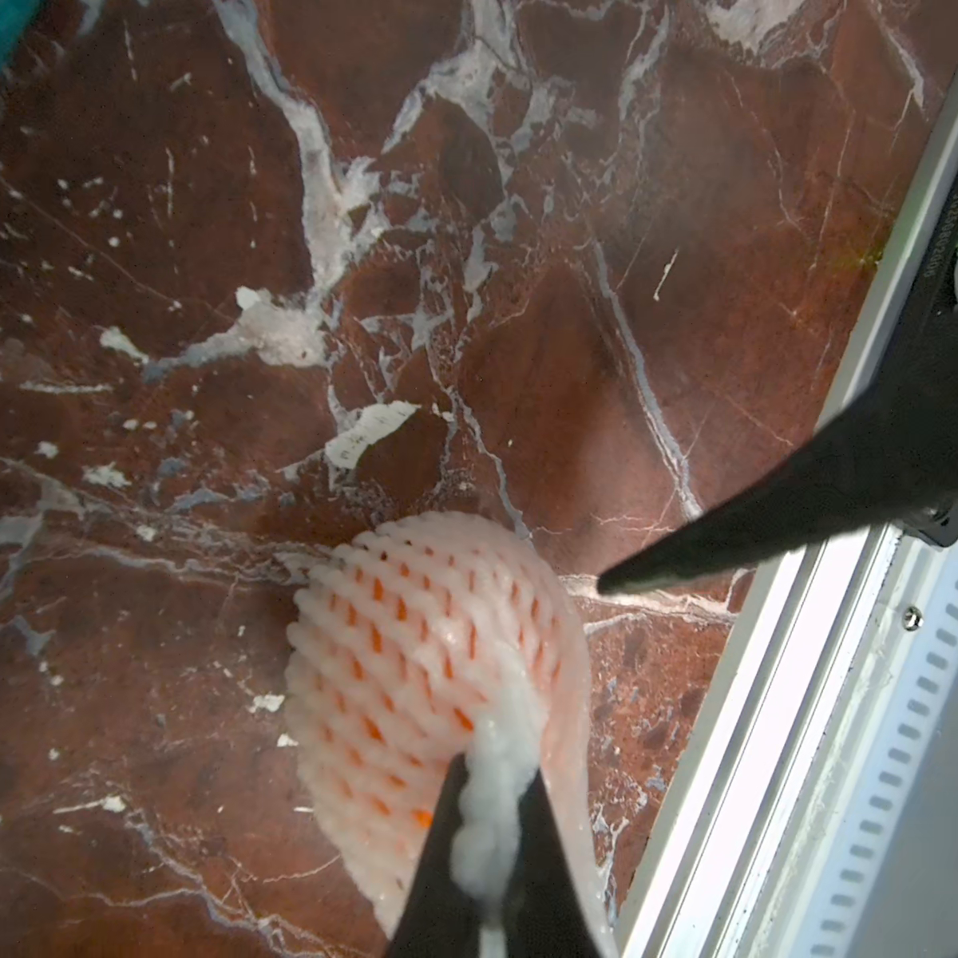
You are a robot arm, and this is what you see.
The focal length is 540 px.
how far should the hand go to the side and up or down to be in front of the netted orange near 396,657
Report lengths in centimetres. Round it. Answer in JSON. Positive means left and down.
Answer: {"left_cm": 2, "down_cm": -2}
